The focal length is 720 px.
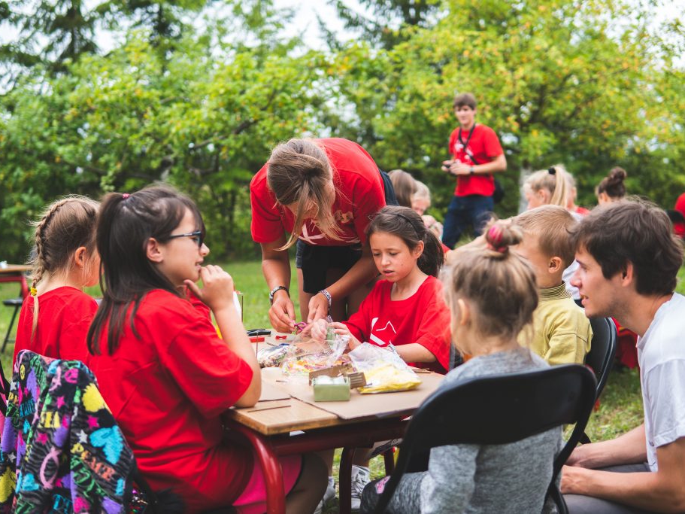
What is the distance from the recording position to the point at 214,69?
12.6 meters

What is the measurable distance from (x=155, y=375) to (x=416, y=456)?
78 centimetres

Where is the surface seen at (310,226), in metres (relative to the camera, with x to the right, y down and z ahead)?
(-0.15, -0.14, 3.37)

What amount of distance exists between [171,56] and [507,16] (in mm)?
7026

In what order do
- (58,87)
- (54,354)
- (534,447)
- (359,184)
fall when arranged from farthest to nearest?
1. (58,87)
2. (359,184)
3. (54,354)
4. (534,447)

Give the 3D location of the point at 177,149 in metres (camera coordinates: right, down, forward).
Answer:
(-2.67, -1.73, 11.62)

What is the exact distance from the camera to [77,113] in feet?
38.0

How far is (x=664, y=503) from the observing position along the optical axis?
1860mm

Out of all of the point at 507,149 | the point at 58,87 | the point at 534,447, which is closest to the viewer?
the point at 534,447

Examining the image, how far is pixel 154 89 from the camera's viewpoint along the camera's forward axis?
11.6 meters

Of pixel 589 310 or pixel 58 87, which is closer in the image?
pixel 589 310

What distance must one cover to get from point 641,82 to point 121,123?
9.96m

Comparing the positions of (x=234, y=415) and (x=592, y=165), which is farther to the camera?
(x=592, y=165)

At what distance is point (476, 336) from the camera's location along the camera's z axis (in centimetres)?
184

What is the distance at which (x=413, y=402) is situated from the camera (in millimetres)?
2117

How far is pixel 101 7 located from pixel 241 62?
8055mm

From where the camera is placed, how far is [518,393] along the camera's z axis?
5.29ft

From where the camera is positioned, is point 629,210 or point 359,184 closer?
point 629,210

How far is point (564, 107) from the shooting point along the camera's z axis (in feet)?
45.8

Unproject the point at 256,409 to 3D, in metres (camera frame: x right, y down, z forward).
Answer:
(-0.25, 0.44, 2.06)

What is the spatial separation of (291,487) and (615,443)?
105 centimetres

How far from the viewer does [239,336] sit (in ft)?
7.19

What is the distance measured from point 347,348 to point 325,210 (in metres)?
0.59
